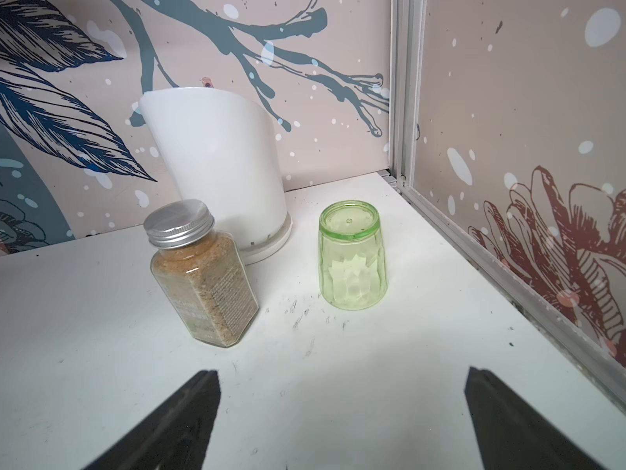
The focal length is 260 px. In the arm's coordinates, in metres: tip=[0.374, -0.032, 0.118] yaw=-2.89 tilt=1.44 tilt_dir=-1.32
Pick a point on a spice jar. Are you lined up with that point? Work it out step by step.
Spice jar: at (197, 266)
Going straight down, the gripper lands: below the image
Error right in the image ≈ -0.105 m
Error up in the image ≈ 0.091 m
Image right, in the arm's axes = (cos(yaw), sin(yaw)) = (cos(-2.89), sin(-2.89)) = (-0.969, -0.249)
Image up, in the arm's axes = (-sin(yaw), cos(yaw)) = (0.249, -0.969)
Move = error right · image right + error up · image up = -0.105 · (-0.969, -0.249) + 0.091 · (0.249, -0.969) = (0.124, -0.062) m
New position = tip + move = (0.374, -0.032) + (0.124, -0.062) = (0.498, -0.094) m
Distance to move = √(0.124² + (-0.062)²) = 0.139 m
Lined up (within 0.02 m)? 0.139 ≥ 0.02, so no
